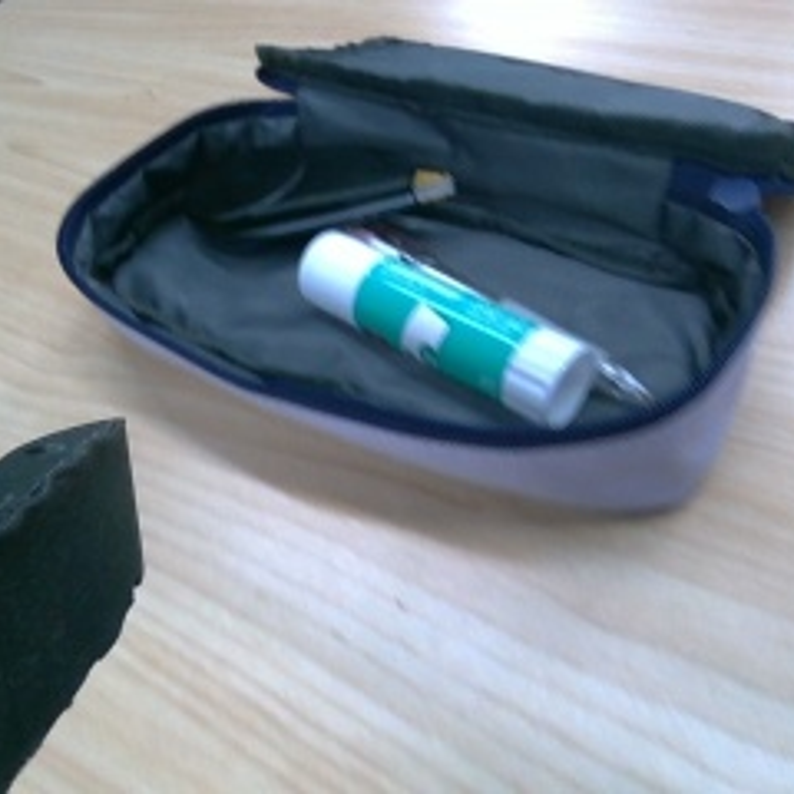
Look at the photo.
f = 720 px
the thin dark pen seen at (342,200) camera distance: 26.7 cm
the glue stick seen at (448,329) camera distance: 20.4 cm
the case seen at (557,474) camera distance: 17.7 cm
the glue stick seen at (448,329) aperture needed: 2.4 cm
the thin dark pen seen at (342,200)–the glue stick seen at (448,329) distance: 9.1 cm
